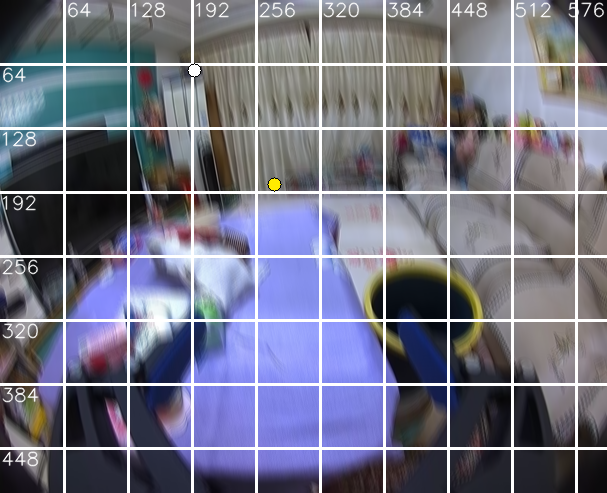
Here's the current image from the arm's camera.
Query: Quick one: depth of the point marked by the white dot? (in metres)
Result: 1.91 m
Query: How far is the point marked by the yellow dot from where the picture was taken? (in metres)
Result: 2.98 m
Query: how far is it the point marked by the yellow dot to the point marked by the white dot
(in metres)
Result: 1.86 m
